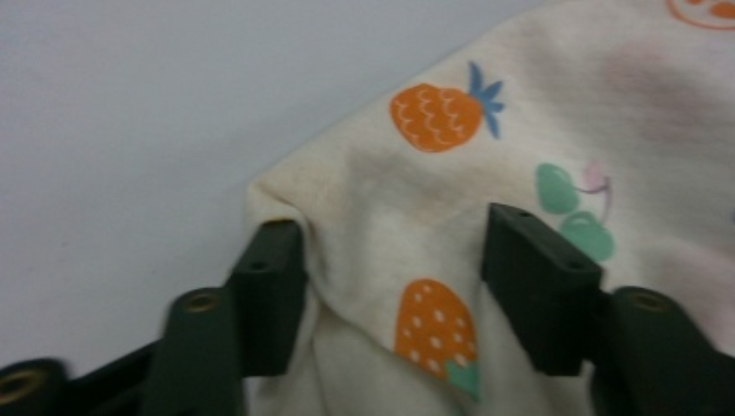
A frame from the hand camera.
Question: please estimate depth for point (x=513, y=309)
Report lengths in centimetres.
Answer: Close to 7.9 centimetres.

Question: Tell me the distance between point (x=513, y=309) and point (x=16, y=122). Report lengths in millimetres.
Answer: They're about 177 millimetres apart.

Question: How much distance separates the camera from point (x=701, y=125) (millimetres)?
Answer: 87 millimetres from the camera.

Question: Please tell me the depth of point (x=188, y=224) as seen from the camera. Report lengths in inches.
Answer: Maybe 4.7 inches.

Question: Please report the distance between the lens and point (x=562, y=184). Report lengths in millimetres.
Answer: Around 94 millimetres.

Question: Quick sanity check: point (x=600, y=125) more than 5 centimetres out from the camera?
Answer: yes

